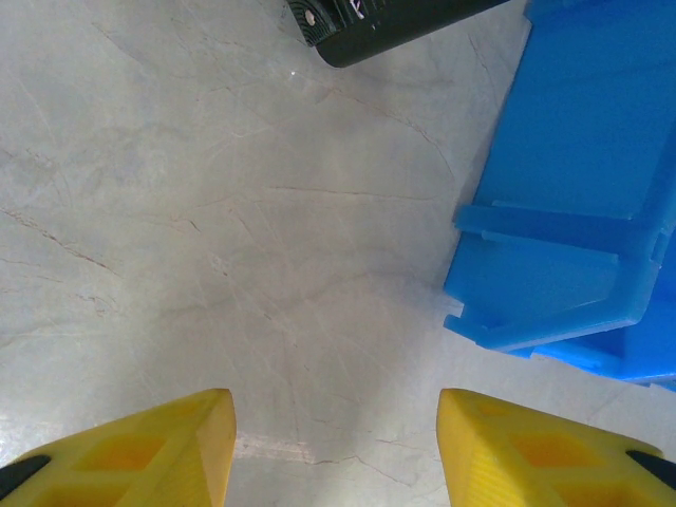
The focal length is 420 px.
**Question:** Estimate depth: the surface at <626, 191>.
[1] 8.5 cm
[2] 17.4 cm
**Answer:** [2]

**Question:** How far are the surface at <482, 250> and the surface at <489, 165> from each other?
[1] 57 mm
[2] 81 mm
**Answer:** [1]

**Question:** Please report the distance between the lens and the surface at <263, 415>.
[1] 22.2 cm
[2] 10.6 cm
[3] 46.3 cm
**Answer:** [1]

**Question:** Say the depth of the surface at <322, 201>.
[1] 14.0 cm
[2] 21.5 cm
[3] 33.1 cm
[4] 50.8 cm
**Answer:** [2]

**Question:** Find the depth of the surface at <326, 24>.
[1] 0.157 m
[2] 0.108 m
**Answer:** [1]

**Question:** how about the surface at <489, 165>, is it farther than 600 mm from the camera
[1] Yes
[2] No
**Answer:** [2]

